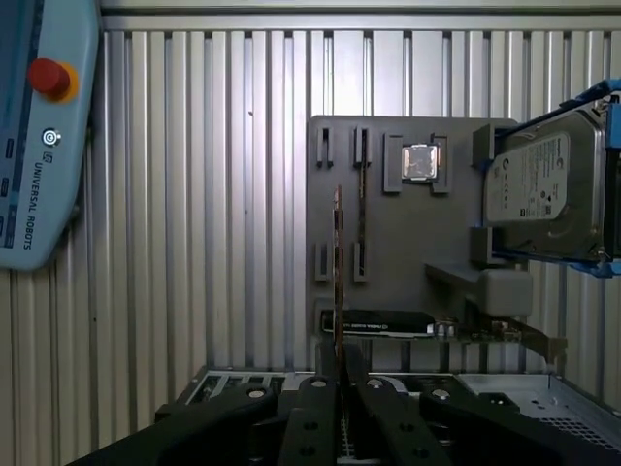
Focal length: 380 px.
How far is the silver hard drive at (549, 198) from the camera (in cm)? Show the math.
Real size ~ 9.8 cm
Edge pixels: (547, 257), (553, 118)
Size in pixels = sqrt((553 - 547)**2 + (257 - 118)**2) = 139 px
Depth = focal length * real size / size in pixels = 380 * 9.8 / 139 = 26.8 cm
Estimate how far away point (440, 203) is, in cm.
37.2
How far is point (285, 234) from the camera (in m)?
0.380
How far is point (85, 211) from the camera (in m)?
0.379
